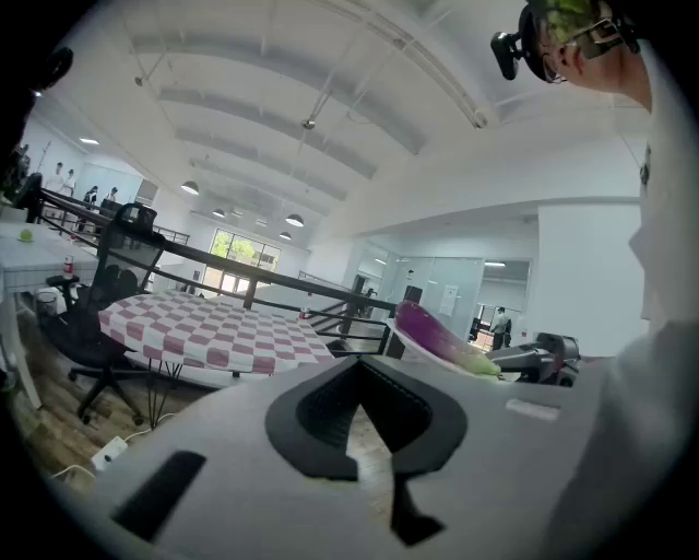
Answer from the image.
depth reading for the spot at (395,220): 2.65 m
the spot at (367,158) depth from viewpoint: 3.30 m
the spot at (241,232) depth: 5.71 m
